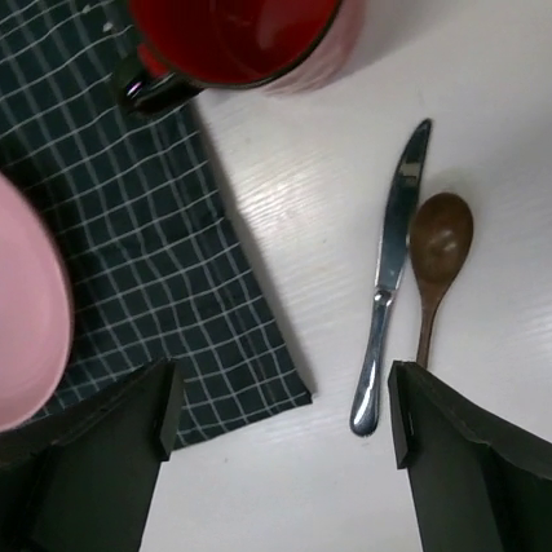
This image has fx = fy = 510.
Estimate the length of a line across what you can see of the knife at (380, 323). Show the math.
True span ≈ 18.2 cm
Opposite edges: (360, 434), (416, 129)
Span in the image = √((416 - 360)² + (434 - 129)²) = 310 px
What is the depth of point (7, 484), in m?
0.07
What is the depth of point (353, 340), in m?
0.30
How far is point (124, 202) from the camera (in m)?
0.30
